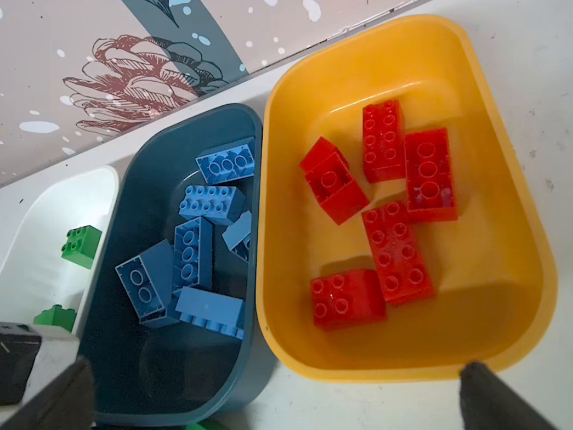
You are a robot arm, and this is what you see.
Q1. left shift needed to align gripper with the green lego @ (82, 239)? True or false?
A1. true

Q2. left shift needed to align gripper with the blue lego @ (214, 310)? True or false?
A2. true

Q3. left shift needed to align gripper with the yellow plastic tub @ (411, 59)? True or false?
A3. false

